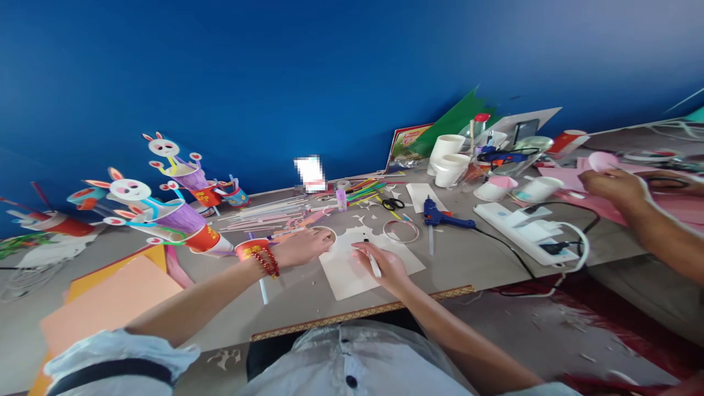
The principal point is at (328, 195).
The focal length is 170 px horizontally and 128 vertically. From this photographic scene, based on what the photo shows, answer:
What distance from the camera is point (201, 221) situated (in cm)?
37.1

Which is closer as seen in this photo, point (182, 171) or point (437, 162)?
point (182, 171)

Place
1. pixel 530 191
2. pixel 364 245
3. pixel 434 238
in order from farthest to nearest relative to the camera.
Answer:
pixel 530 191, pixel 434 238, pixel 364 245

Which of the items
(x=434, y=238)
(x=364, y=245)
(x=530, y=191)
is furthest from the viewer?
(x=530, y=191)

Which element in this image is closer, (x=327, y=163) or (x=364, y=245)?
(x=364, y=245)

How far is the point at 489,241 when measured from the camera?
38.3 centimetres

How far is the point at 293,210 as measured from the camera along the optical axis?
54.5 cm

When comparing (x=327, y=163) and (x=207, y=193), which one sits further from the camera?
(x=327, y=163)

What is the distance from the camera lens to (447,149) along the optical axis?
0.496m

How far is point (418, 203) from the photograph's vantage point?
50.6cm

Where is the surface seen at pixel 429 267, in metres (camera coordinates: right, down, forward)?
(0.221, 0.207, 0.375)

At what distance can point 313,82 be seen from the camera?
563mm

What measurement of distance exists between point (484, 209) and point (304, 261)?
0.488 metres

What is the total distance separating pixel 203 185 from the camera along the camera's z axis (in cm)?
46.1

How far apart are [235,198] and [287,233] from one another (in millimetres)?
223

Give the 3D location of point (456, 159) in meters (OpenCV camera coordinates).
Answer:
(0.351, -0.132, 0.470)

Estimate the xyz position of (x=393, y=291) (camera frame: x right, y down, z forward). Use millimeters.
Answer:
(119, 228, 309)

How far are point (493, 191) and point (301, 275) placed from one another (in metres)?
0.576

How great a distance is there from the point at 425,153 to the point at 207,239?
72.2cm

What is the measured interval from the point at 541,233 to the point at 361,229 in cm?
35.4

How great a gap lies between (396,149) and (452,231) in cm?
34.3

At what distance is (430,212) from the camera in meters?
0.455

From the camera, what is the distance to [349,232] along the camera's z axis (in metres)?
0.458
